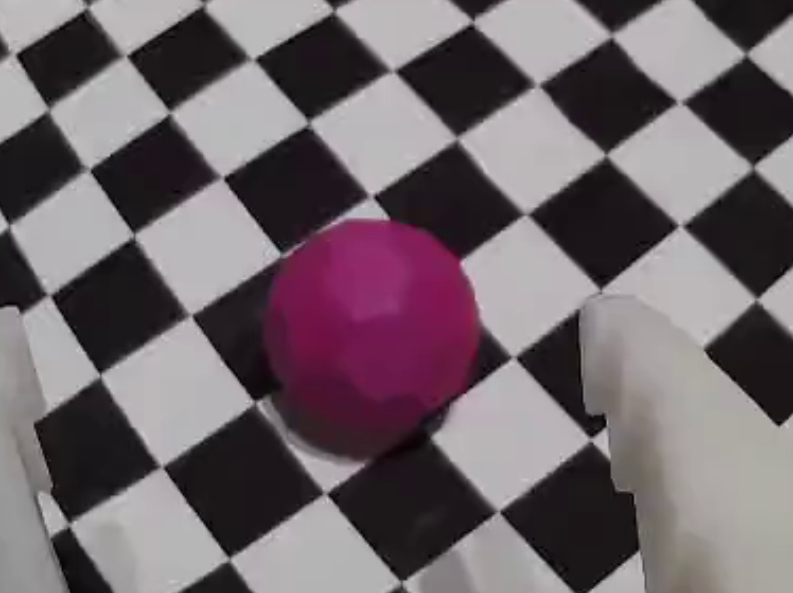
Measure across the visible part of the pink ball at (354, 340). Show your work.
True span ≈ 3.3 cm
Edge pixels: (268, 366), (476, 305)
Span in the image = sqrt((476 - 268)^2 + (366 - 305)^2) = 217 px
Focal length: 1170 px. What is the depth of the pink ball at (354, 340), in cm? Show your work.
Distance from the camera = focal length * true span / span in the image = 1170 * 3.3 / 217 = 17.8 cm
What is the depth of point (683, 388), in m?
0.09
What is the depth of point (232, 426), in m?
0.19
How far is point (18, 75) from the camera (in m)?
0.23
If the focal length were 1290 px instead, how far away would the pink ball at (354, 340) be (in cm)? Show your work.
Distance from the camera = focal length * true span / span in the image = 1290 * 3.3 / 217 = 19.6 cm
